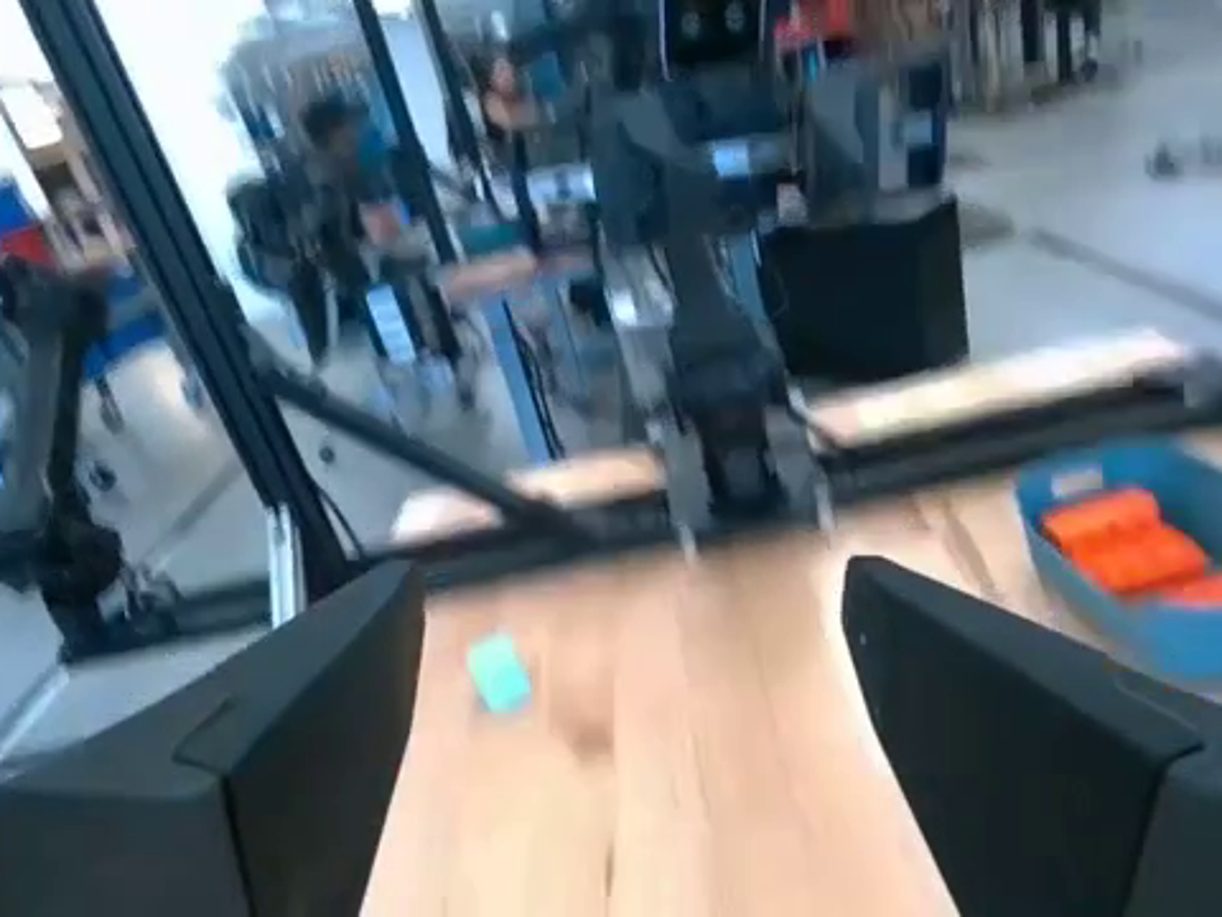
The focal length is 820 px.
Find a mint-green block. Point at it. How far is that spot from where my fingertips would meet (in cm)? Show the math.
Where the fingertips would meet: pixel (649, 592), depth: about 10.9 cm
Mint-green block: pixel (502, 683), depth: about 54.7 cm
Forward = object depth - fingertip depth = 54.7 - 10.9 = 43.8 cm
Right of the fingertips: about -5.5 cm
Down from the fingertips: about 13.6 cm
Straight-line distance = sqrt(forward^2 + right^2 + down^2) = sqrt(43.8^2 + (-5.5)^2 + 13.6^2) = 46.2 cm
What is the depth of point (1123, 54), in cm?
536.6
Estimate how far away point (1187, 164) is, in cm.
387.7
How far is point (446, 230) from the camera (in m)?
2.060
